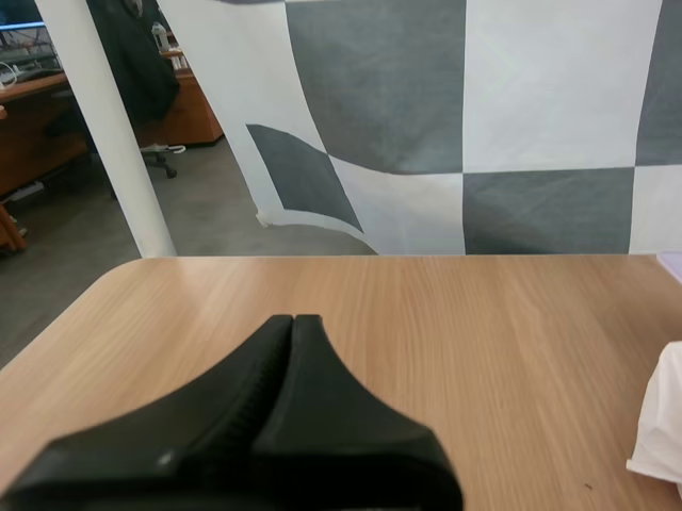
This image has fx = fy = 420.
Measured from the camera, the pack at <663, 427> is 0.200 metres away.
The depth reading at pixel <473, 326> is 0.333 metres.
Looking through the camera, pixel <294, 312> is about 0.369 metres away.
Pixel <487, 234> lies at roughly 0.418 metres from the camera.
